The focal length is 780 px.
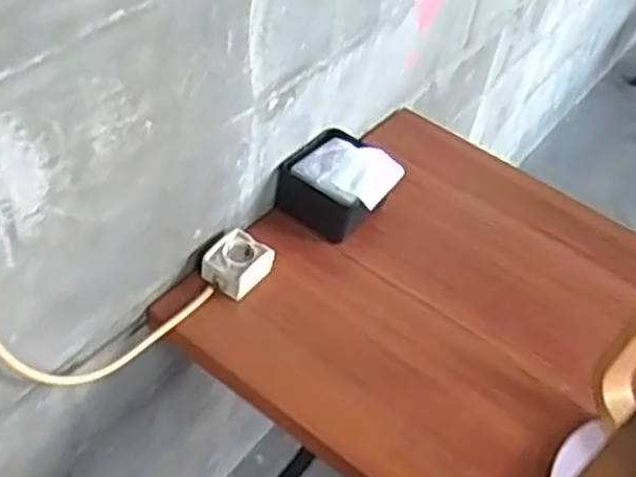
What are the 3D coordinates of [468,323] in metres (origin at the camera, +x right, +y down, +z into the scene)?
(0.197, 0.112, 1.035)

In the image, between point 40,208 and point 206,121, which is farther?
point 206,121

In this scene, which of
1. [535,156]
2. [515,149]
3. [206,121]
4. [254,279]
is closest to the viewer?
[206,121]

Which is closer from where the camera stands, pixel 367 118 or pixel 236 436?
pixel 367 118

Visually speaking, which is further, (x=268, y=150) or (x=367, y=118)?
(x=367, y=118)

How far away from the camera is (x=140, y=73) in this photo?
71.6cm

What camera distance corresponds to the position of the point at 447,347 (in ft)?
3.194

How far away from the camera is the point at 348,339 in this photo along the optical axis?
3.181 feet

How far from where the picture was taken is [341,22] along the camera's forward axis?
39.66 inches

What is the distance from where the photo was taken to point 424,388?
37.01 inches

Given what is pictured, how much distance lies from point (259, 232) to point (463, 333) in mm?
298

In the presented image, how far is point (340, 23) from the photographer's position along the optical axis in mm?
1009

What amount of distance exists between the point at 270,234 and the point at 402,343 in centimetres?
22.9

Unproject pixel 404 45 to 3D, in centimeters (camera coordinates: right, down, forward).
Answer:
(13.4, -30.0, 122.0)

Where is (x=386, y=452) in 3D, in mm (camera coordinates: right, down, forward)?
(72, 224, 822)

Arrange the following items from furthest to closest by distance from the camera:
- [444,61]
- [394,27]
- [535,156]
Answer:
1. [535,156]
2. [444,61]
3. [394,27]

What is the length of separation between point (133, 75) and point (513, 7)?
111.1 centimetres

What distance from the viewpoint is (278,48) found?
0.903m

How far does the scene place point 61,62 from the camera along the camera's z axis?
0.623 m

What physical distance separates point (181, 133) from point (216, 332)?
25.3 centimetres

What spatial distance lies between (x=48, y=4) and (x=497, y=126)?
1.567m

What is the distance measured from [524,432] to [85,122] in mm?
587

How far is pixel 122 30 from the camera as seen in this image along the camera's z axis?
2.187 ft
